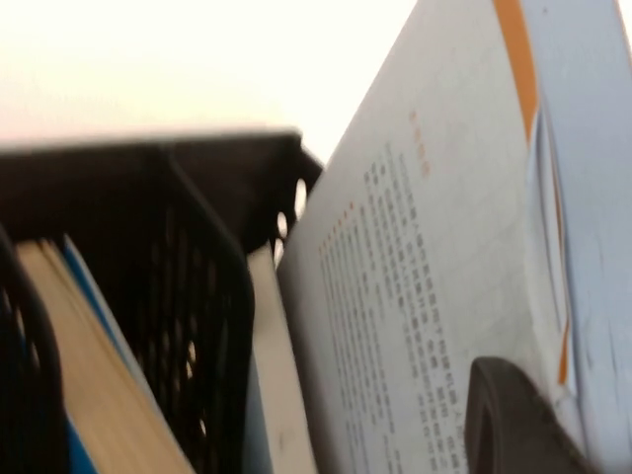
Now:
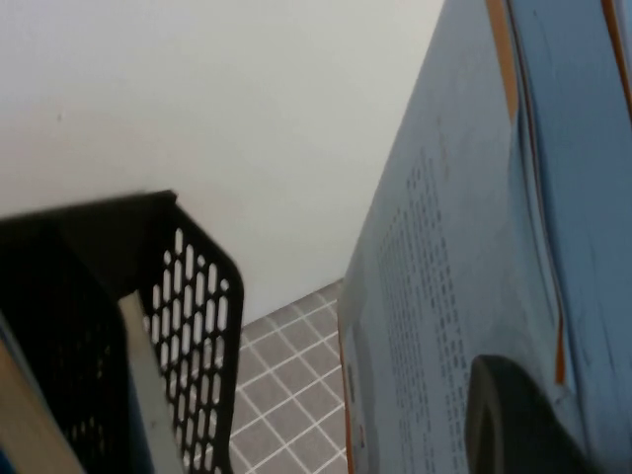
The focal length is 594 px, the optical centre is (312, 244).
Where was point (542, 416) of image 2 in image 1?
on the gripper
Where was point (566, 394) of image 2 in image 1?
on the gripper
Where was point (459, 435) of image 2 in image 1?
on the gripper
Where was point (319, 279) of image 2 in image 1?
hidden
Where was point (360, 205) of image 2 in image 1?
hidden
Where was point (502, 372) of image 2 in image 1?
on the gripper
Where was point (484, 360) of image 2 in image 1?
on the gripper
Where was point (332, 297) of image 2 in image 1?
hidden
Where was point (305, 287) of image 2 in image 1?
hidden
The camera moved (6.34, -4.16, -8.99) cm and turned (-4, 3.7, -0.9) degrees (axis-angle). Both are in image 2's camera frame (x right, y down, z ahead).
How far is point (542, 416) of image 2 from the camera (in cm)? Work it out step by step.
In image 1: it moves with the camera, so can't triangulate
Depth by eye ≈ 8.6 cm
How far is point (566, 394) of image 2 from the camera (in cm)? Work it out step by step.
In image 1: it moves with the camera, so can't triangulate
Depth by eye ≈ 8.2 cm
